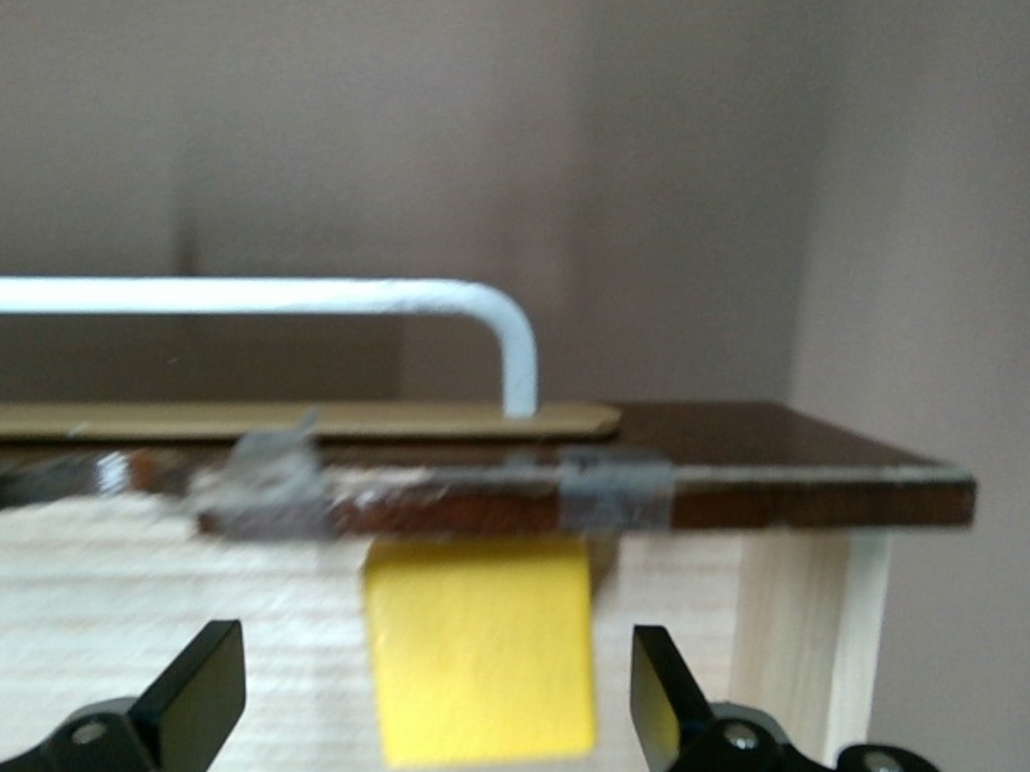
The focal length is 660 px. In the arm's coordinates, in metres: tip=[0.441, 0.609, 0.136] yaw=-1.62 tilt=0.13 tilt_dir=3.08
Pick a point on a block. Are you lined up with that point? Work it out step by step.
Block: at (480, 653)
Spot straight below the gripper: (445, 641)
Gap right in the image ~ 0.010 m
Gap up in the image ~ 0.009 m
Image right, in the arm's axes = (cos(yaw), sin(yaw)) = (cos(-1.62), sin(-1.62)) = (-0.049, -0.999)
Image up, in the arm's axes = (-sin(yaw), cos(yaw)) = (0.999, -0.049)
Move = gap right * image right + gap up * image up = 0.010 * (-0.049, -0.999) + 0.009 * (0.999, -0.049) = (0.009, -0.010) m
Goal = tip + move = (0.441, 0.609) + (0.009, -0.010) = (0.450, 0.599) m
Length of the move = sqrt(0.009**2 + (-0.010)**2) = 0.013 m
Lined up (within 0.02 m)? 0.013 < 0.02, so yes
